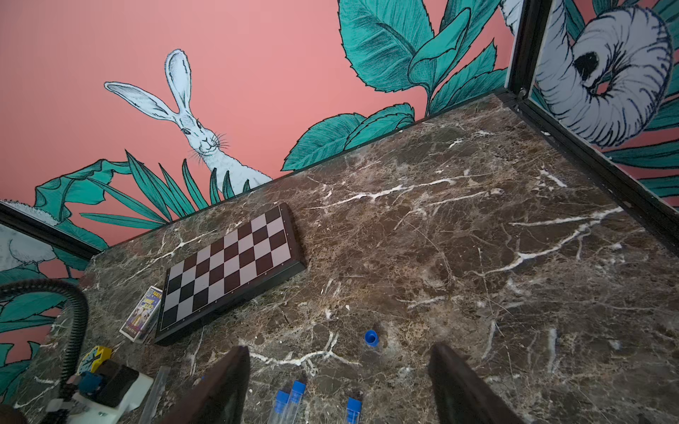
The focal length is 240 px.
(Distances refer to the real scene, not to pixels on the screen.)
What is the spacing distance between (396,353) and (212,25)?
534 millimetres

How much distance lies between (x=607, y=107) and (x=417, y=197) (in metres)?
0.299

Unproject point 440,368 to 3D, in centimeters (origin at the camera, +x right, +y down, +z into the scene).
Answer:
(3.6, 4.8, 8.2)

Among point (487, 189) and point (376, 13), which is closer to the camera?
point (487, 189)

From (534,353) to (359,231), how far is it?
256 millimetres

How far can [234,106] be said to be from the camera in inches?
18.89

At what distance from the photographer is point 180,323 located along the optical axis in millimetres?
395

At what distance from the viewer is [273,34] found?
402 mm

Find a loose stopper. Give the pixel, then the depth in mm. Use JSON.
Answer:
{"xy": [372, 338], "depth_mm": 302}

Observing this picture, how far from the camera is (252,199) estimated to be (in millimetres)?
568

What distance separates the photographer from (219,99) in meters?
0.467

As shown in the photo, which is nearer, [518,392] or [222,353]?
[518,392]

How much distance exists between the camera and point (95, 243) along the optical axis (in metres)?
0.696

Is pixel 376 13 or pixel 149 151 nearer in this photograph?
pixel 376 13

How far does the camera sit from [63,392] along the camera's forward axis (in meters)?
0.217

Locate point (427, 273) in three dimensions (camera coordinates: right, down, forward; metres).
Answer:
(0.127, 0.072, 0.329)

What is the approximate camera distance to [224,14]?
1.242 feet

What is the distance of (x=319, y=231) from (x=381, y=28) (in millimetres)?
348
